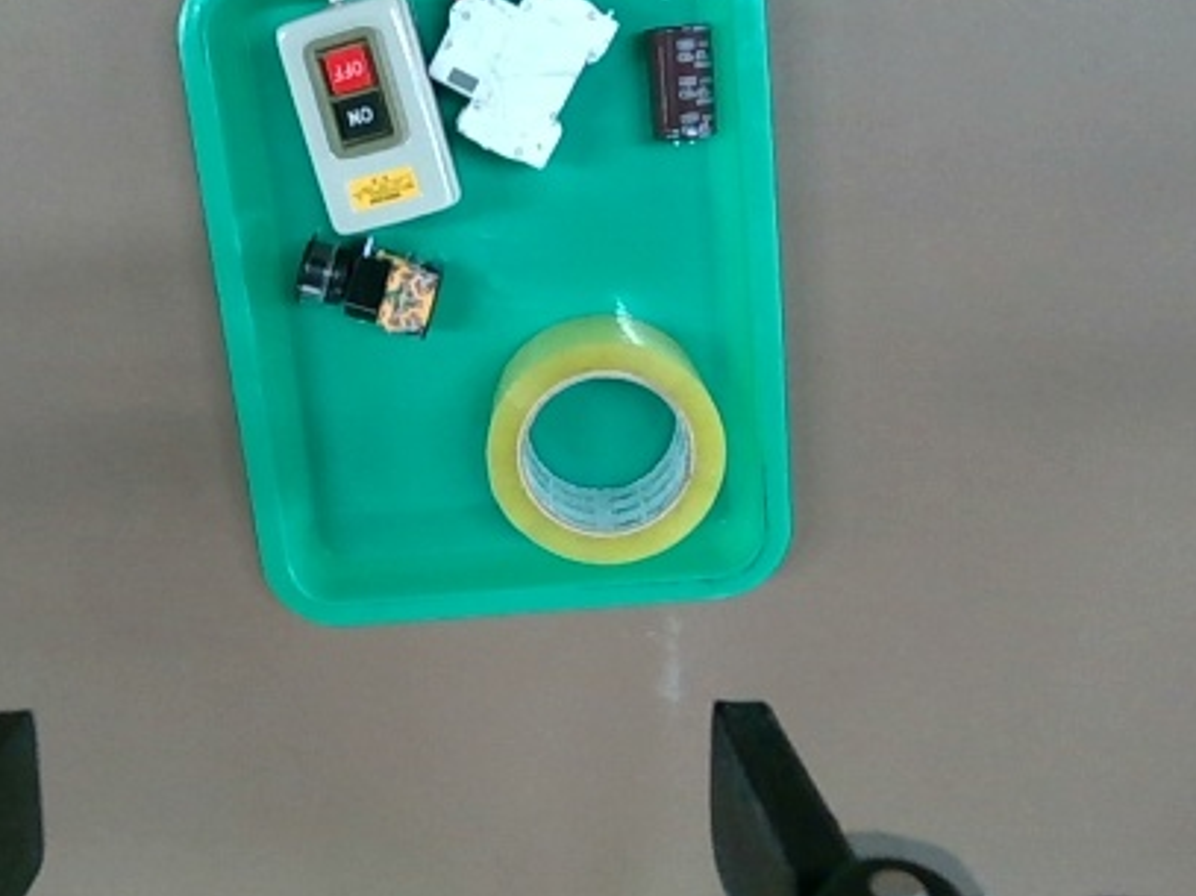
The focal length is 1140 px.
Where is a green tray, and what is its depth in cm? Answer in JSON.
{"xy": [380, 527], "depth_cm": 59.8}
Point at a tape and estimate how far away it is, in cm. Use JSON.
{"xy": [630, 521], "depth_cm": 54.8}
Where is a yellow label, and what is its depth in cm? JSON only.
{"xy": [380, 189], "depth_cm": 50.7}
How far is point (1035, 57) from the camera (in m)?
0.53
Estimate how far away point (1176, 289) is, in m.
0.55
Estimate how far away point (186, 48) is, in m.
0.52
